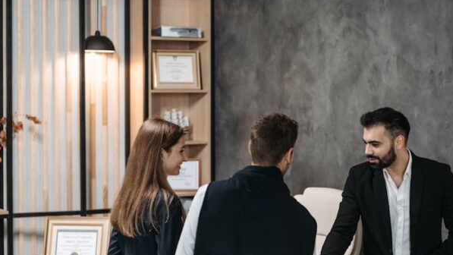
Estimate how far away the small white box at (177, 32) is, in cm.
628.1
